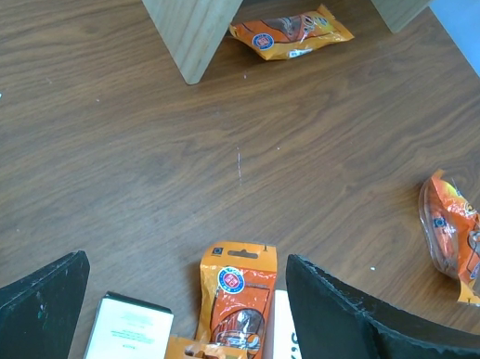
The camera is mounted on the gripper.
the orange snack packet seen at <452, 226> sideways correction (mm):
315 right
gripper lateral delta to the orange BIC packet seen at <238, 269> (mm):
38 right
